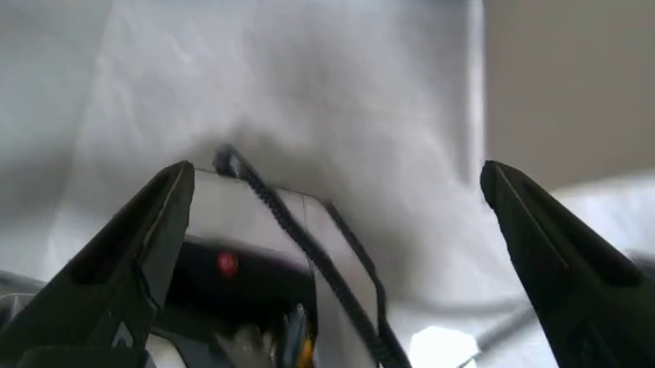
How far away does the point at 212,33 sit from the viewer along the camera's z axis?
2.854 feet

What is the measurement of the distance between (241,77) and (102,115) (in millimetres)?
371

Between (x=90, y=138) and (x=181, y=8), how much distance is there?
15.31 inches

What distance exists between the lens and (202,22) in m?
0.875

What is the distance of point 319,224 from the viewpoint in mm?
546

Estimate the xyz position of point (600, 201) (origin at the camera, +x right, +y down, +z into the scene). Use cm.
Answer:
(49.6, 3.2, 70.9)

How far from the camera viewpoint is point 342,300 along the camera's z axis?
20.17 inches

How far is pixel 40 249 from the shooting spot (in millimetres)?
894

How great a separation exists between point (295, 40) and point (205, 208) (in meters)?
0.462

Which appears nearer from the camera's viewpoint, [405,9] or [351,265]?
[351,265]

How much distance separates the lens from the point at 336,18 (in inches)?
32.13

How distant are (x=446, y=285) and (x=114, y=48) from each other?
36.32 inches

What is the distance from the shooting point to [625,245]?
689 mm

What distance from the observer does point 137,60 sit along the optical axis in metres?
0.904

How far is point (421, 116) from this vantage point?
2.554ft

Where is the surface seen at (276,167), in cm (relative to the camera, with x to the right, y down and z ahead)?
(-11.1, -3.5, 82.0)

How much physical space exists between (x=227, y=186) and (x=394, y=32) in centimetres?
49.0

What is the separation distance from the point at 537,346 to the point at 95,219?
3.254 ft

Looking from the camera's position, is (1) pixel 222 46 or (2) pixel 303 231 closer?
(2) pixel 303 231

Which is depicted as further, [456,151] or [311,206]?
[456,151]

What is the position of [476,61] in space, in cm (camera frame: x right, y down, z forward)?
(29.8, -24.7, 77.2)
